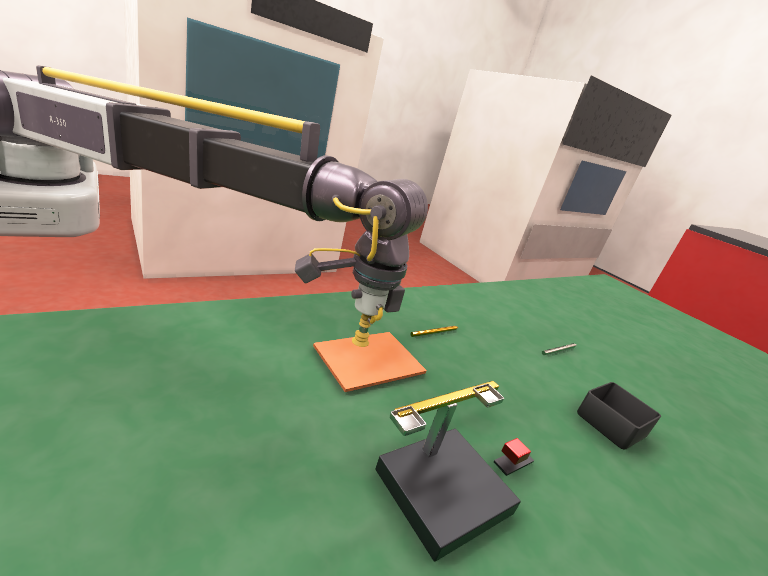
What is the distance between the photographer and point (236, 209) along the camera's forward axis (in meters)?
2.358

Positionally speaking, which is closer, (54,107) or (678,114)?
(54,107)

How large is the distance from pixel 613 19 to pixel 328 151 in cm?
450.8

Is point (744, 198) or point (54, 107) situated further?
point (744, 198)

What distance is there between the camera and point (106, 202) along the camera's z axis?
10.255ft

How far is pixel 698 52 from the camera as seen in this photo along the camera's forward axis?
13.401ft

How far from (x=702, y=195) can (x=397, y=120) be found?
11.500ft

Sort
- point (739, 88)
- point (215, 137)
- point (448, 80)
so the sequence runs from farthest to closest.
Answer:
point (448, 80) → point (739, 88) → point (215, 137)

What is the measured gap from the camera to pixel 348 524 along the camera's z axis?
0.416m

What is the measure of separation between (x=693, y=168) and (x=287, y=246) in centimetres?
433.0

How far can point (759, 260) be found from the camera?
1.891m

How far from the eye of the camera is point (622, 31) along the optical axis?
4.659 meters

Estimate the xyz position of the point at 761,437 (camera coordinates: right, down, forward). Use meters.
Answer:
(0.733, 0.290, 0.764)

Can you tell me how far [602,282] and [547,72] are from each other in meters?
5.188

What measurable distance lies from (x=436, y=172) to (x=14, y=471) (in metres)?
5.850

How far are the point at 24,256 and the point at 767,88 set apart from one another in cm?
602.1

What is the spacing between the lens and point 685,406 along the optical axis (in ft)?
2.626

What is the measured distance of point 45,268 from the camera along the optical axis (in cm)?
212.7

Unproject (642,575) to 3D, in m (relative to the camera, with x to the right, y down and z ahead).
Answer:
(0.292, 0.325, 0.444)

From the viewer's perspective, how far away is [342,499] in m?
0.440

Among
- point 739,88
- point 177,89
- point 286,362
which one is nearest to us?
point 286,362

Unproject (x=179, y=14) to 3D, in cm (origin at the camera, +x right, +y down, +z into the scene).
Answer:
(-93.4, -125.0, 179.7)

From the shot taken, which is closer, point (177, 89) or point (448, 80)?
point (177, 89)
